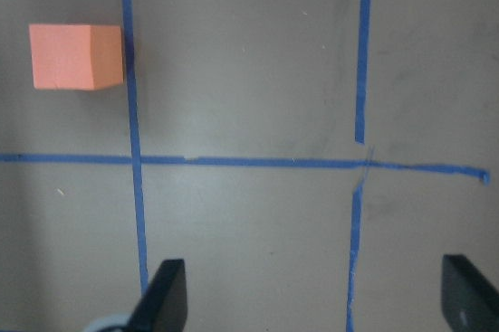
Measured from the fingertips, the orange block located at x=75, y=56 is 32.6cm away.
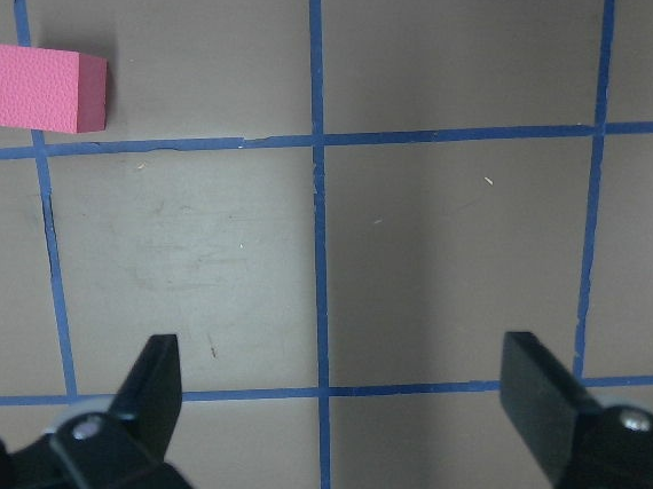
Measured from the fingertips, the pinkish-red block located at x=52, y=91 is 32.8cm away.
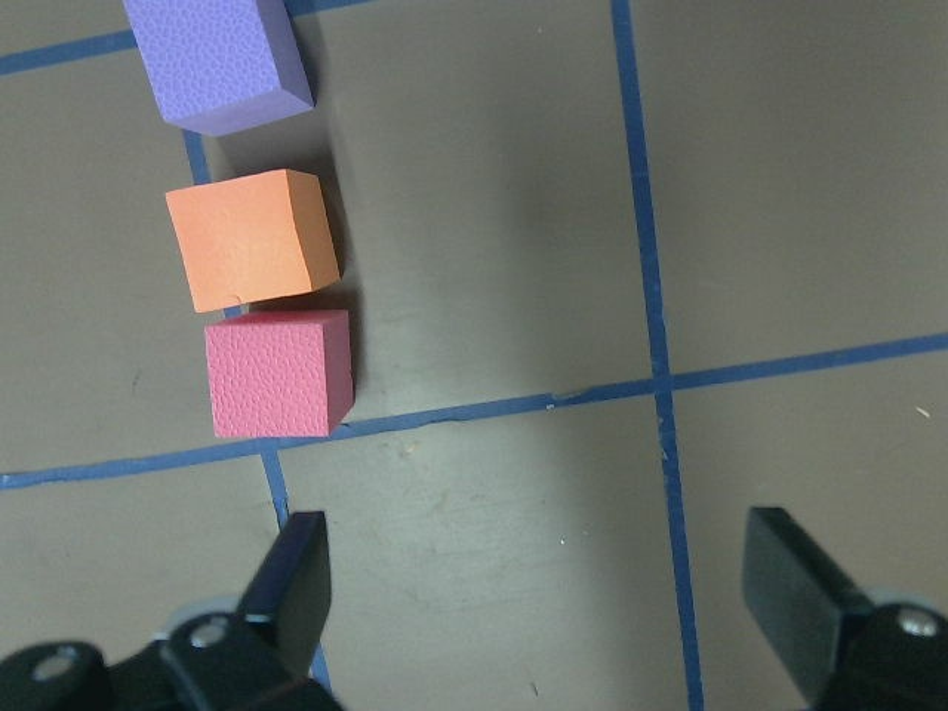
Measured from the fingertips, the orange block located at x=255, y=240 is 23.5cm away.
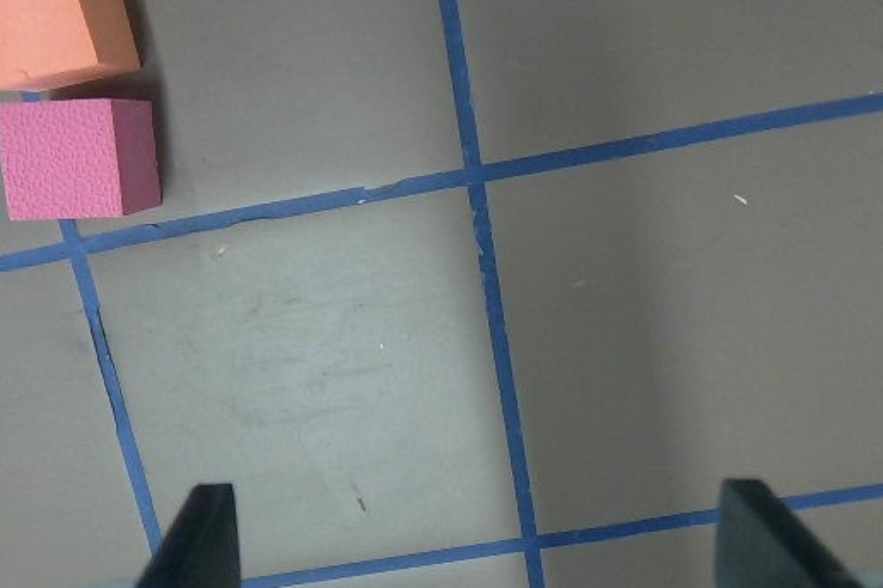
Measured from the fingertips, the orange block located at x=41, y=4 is 34.8cm away.
